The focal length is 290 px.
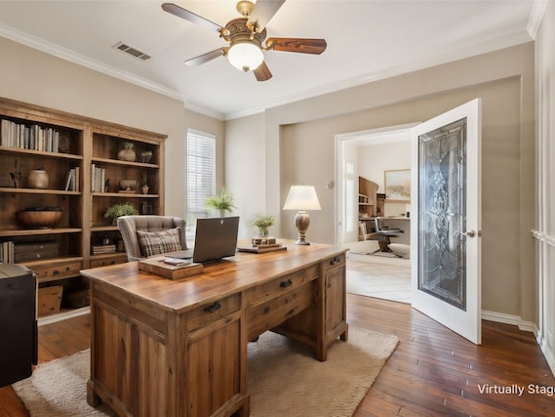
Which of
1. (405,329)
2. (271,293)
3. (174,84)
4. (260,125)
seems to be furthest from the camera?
(260,125)

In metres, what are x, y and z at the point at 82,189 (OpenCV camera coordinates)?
(-2.09, -0.20, 3.13)

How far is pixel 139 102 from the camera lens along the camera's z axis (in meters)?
3.95

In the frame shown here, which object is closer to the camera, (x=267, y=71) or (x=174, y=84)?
(x=267, y=71)

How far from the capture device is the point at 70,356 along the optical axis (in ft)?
7.47

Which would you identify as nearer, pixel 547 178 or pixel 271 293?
pixel 271 293

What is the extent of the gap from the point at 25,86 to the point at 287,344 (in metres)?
3.57

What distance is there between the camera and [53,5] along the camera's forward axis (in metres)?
2.46

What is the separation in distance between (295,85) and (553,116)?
286 cm

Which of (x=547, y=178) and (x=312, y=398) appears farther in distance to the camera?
(x=547, y=178)

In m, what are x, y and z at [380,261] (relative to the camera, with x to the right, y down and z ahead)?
(2.00, 1.02, 5.67)

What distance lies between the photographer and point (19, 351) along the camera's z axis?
3.88ft

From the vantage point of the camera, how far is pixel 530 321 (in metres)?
2.76

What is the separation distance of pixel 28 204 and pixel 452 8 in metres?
4.45

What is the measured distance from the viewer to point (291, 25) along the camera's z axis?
8.95 feet

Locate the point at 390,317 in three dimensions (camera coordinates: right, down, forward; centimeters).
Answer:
(118, 114, 306)

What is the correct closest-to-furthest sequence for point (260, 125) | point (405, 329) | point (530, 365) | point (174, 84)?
point (530, 365) < point (405, 329) < point (174, 84) < point (260, 125)

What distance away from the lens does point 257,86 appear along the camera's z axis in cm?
416

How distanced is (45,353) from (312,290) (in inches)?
86.3

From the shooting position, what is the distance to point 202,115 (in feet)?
16.8

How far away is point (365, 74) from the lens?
3780mm

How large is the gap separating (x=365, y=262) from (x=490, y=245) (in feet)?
9.45

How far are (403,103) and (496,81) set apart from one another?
37.5 inches
